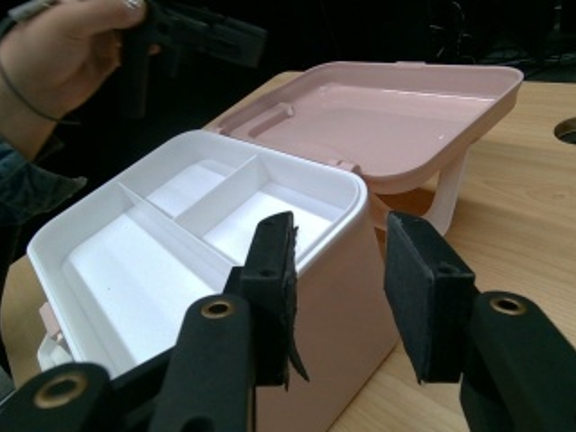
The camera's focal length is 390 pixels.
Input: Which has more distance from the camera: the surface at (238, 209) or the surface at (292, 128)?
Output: the surface at (292, 128)
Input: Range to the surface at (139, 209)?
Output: about 12.2 in
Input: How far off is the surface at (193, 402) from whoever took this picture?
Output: about 2.0 in
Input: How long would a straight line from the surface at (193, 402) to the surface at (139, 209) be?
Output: about 11.1 in
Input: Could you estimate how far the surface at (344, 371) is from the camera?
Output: about 9.1 in
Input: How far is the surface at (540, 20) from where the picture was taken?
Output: about 62.7 in
